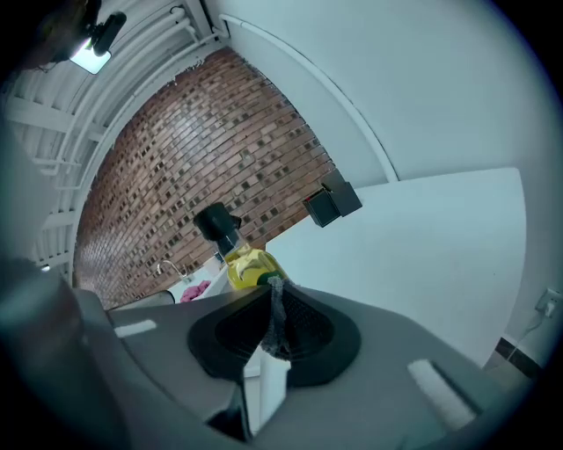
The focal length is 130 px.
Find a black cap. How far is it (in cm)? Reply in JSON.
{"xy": [214, 221], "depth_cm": 10.8}
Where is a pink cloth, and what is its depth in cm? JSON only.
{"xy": [192, 293], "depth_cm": 40.6}
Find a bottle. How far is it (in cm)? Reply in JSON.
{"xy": [251, 266], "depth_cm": 11.4}
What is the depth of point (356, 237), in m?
0.292
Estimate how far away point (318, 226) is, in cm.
51.8
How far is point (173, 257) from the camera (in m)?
0.843
